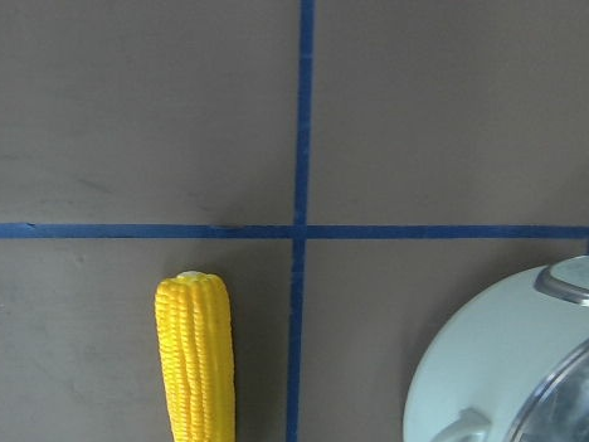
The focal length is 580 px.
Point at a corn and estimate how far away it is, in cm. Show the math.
Position in the image: (191, 301)
Opposite edges: (166, 395), (233, 390)
Size in the image = √((233 - 166)² + (395 - 390)²) = 67 px
Real size ≈ 4.8 cm
Depth = focal length × real size / size in the image = 580 × 4.8 / 67 = 41.6 cm
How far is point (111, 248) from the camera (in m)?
0.418
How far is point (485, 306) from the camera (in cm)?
40.0
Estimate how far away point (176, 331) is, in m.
0.392
